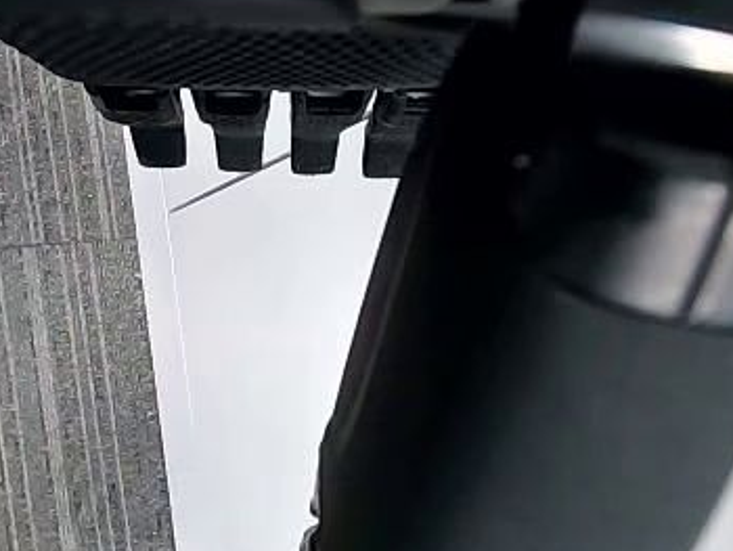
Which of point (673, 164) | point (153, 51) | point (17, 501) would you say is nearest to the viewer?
point (673, 164)

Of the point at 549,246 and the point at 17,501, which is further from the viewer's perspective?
the point at 17,501

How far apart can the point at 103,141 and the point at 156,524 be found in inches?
15.11

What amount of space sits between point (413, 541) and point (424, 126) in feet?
0.103

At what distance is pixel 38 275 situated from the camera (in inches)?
21.37

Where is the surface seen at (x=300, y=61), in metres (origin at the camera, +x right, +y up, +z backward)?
(-0.008, 0.026, -0.074)

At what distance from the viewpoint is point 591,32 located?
0.142 feet

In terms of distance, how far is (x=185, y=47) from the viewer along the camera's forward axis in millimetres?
71

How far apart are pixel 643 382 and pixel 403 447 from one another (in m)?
0.016

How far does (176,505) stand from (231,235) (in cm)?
31.1

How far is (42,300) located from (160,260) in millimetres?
117

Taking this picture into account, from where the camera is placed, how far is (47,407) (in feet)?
1.776

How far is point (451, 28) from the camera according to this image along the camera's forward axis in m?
0.056

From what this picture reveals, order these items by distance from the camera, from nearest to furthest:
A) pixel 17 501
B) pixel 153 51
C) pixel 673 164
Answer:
pixel 673 164 → pixel 153 51 → pixel 17 501

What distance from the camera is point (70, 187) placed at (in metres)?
0.564

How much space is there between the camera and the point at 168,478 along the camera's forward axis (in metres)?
0.606

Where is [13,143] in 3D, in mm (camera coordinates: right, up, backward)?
(-324, 122, -535)

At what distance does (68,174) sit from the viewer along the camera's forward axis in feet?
1.849

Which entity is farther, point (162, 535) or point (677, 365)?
point (162, 535)

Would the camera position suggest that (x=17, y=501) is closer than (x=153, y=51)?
No

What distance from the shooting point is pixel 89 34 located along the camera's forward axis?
67 millimetres

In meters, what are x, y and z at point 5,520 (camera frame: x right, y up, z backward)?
(-0.319, -0.218, -0.515)

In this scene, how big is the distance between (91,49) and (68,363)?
1.820ft
